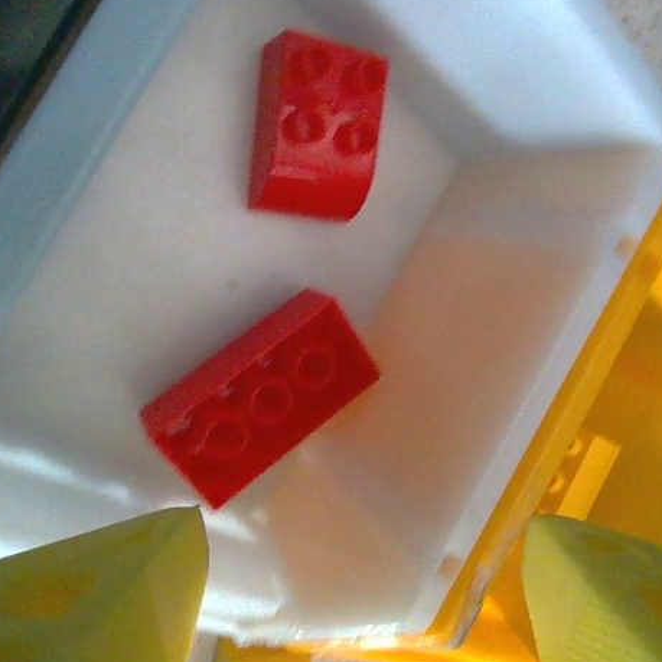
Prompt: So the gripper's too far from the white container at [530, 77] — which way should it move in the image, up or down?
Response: up

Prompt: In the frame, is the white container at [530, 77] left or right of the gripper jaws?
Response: right

